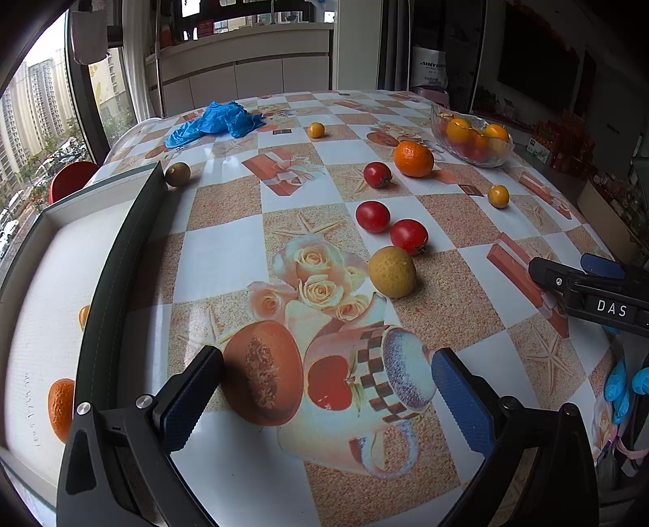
<question>Cropping in from just one edge, from which edge, top or bottom, would the yellow-green round fruit at pixel <390, 268> survive longer than the orange at pixel <413, 158>?</question>
<answer>Top</answer>
<question>With y growing downward, would a filter keeping objects whose y is smaller than the y of the orange at pixel <413, 158> keep the yellow-green round fruit at pixel <390, 268>?</question>
<answer>No</answer>
